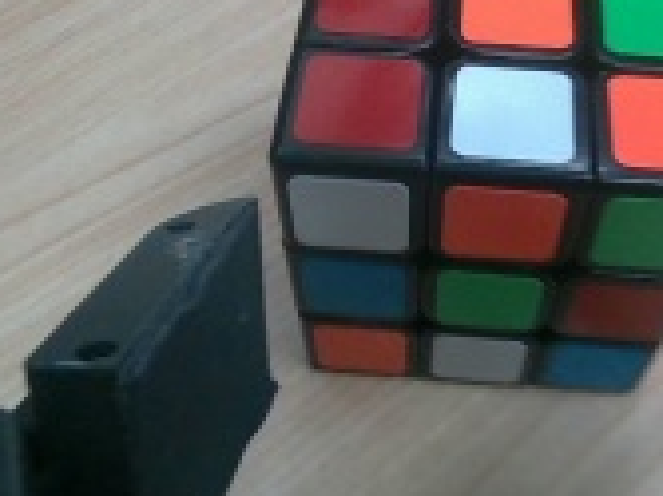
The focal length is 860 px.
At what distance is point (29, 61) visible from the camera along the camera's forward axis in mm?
188

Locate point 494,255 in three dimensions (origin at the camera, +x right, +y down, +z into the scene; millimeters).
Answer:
(21, 1, 110)

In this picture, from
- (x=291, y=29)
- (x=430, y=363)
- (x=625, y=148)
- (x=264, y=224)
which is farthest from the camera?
(x=291, y=29)

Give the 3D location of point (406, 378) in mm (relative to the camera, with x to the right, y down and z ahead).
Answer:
(13, 22, 145)

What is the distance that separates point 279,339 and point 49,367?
0.08 m

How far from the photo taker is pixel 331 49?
10.8 cm

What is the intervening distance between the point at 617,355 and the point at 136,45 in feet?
0.40

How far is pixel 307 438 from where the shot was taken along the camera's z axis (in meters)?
0.14

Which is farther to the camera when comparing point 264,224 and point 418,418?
point 264,224

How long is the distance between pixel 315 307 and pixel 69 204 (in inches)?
2.51

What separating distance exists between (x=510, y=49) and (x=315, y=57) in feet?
0.08

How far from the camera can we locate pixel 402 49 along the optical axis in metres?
0.11

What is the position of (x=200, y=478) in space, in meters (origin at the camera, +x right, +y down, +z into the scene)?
(-0.012, 0.021, 0.083)

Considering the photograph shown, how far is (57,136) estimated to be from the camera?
17.7 centimetres

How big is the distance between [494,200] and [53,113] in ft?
0.36

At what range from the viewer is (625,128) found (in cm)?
9.9

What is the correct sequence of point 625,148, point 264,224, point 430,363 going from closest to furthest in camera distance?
point 625,148
point 430,363
point 264,224

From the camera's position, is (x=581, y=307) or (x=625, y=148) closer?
(x=625, y=148)

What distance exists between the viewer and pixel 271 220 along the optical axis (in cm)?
16.3

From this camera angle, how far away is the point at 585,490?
0.13 metres

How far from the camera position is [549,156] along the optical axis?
0.318 feet

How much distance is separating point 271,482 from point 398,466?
0.065 feet

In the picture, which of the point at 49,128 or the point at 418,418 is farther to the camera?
the point at 49,128
